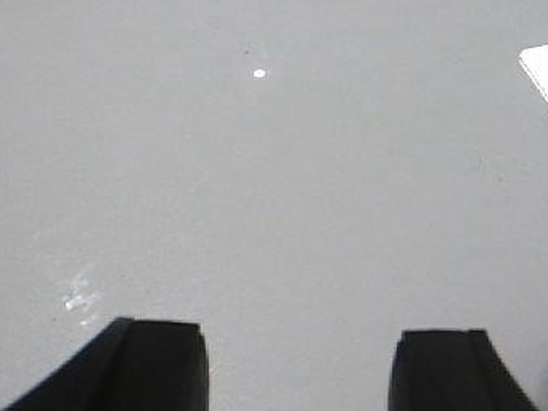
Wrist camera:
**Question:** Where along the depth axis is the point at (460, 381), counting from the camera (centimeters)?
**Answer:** It's 10.0cm away.

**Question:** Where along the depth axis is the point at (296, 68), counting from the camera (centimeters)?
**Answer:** It's 61.0cm away.

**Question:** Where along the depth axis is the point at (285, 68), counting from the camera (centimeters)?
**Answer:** It's 61.1cm away.

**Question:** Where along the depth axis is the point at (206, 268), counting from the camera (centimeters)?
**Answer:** It's 47.4cm away.

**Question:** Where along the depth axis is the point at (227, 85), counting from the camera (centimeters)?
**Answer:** It's 59.9cm away.

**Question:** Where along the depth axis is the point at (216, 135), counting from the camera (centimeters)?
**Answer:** It's 56.0cm away.

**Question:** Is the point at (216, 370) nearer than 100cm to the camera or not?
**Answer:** yes

